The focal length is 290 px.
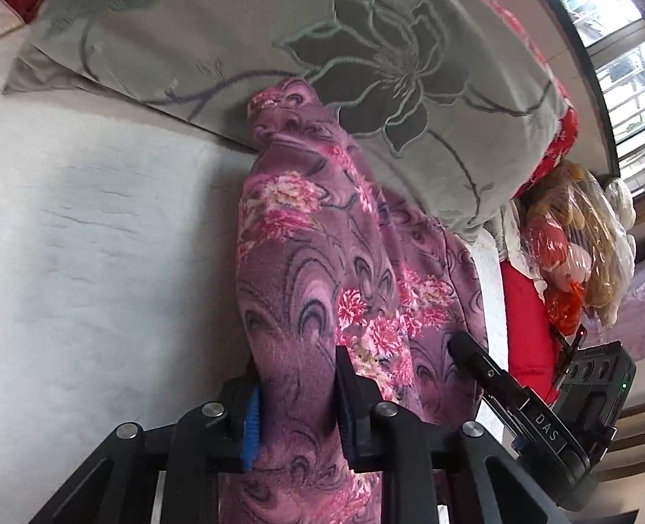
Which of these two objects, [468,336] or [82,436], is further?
[468,336]

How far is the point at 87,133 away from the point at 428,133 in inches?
11.53

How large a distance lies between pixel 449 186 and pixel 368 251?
20.0cm

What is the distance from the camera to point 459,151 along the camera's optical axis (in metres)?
0.263

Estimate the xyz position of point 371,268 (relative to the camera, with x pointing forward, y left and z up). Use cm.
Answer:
(15.5, -2.7, -0.3)

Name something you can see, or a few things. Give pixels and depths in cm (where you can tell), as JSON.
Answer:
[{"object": "grey pillow", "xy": [360, 67], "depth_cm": 19.4}, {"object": "purple fleece garment", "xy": [313, 273], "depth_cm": 12.0}, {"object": "white quilted bed", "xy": [78, 264], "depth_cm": 12.0}, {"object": "window", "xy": [632, 67]}]

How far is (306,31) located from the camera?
166 millimetres

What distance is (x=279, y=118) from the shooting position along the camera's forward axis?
0.541 feet

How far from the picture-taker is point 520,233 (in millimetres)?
668

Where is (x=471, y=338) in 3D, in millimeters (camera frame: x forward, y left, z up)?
(191, -113, -56)

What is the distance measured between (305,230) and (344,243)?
2.3 centimetres

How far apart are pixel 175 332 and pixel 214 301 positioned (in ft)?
0.100

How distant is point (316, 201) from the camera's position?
0.143 m

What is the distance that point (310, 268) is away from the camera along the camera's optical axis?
4.76 inches

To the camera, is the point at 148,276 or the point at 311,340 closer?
the point at 311,340

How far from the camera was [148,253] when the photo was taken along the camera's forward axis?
0.484 feet

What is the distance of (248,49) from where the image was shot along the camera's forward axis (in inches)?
6.53

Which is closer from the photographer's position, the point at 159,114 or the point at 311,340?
the point at 311,340
